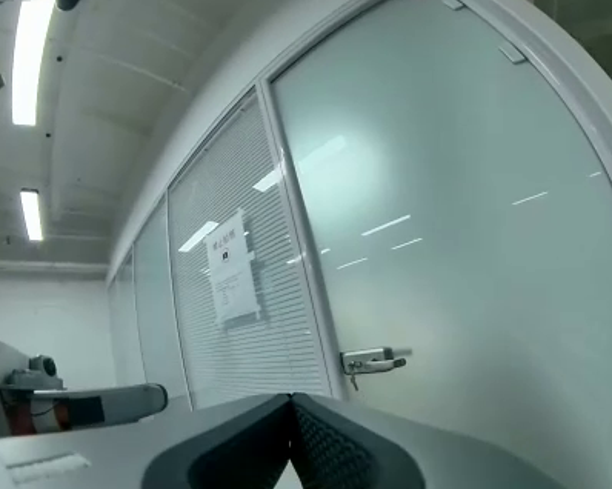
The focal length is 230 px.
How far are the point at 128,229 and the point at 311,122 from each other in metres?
2.55

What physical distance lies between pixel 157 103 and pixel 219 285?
2181 mm

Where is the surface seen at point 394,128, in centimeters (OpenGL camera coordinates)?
(27.4, 36.5, -68.5)

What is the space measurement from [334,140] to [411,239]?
44.0cm

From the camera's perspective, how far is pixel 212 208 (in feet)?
3.83

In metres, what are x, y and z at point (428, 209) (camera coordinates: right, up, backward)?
(0.331, 0.100, -0.605)

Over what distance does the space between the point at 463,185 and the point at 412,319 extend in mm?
382

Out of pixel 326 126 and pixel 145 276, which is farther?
pixel 145 276

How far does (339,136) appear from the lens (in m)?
0.80

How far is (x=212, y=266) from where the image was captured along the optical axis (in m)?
1.11

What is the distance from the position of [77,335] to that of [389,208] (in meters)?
4.86

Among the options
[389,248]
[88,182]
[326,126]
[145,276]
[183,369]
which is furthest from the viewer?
[88,182]

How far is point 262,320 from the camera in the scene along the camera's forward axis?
0.87 metres

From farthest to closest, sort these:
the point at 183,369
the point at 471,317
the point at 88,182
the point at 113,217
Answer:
the point at 113,217 > the point at 88,182 > the point at 183,369 > the point at 471,317

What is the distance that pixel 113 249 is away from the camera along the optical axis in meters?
2.97

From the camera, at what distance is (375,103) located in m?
0.73

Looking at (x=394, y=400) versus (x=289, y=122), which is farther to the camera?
(x=289, y=122)

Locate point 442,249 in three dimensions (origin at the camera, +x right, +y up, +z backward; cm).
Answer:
(35.7, -0.6, -57.2)

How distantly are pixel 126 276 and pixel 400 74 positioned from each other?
3.05m

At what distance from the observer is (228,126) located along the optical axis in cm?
118.0

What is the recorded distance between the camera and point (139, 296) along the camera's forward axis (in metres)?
1.91

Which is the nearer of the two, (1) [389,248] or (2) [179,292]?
(1) [389,248]

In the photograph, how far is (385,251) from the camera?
662mm
